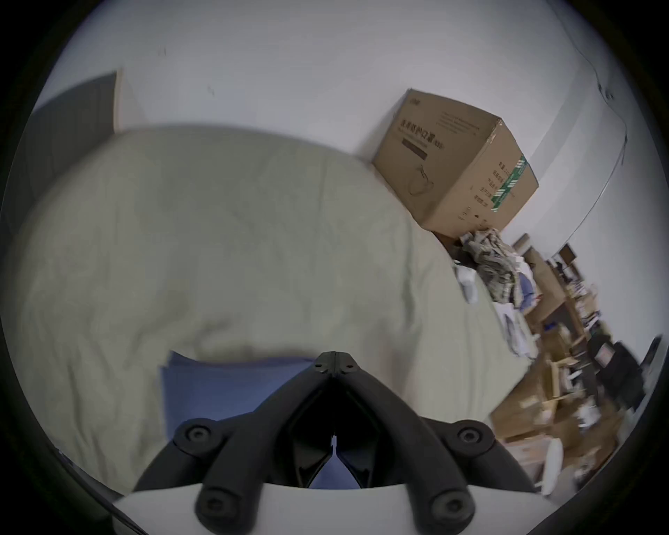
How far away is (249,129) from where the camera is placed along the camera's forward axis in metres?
0.732

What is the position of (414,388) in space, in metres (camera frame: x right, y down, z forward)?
(0.124, 0.189, 0.256)

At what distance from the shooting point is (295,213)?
417 mm

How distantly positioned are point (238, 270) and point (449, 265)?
590 mm

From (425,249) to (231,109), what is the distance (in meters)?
1.034

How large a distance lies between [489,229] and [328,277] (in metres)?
0.811

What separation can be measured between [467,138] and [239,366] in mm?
828

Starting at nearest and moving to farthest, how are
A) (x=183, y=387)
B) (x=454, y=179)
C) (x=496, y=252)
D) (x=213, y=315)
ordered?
(x=183, y=387), (x=213, y=315), (x=454, y=179), (x=496, y=252)

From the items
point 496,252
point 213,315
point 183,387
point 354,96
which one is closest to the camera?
point 183,387

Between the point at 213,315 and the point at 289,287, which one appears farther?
the point at 289,287

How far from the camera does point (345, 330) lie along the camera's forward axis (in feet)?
0.936

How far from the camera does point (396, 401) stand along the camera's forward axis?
6.3cm

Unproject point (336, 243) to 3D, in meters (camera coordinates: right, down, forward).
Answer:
(0.003, -0.050, 0.403)

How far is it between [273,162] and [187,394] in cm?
62.1

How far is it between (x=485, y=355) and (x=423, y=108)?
978 mm

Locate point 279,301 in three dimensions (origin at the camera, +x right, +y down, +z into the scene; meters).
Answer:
(-0.080, 0.047, 0.274)

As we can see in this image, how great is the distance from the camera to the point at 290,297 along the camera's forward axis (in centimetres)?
28.6

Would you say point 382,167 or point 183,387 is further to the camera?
point 382,167

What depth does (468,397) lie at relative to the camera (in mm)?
273

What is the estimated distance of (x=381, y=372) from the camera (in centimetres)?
25.9

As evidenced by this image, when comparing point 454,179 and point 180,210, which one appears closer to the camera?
point 180,210

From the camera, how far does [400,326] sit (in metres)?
0.329

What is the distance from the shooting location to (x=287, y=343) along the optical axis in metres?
0.240
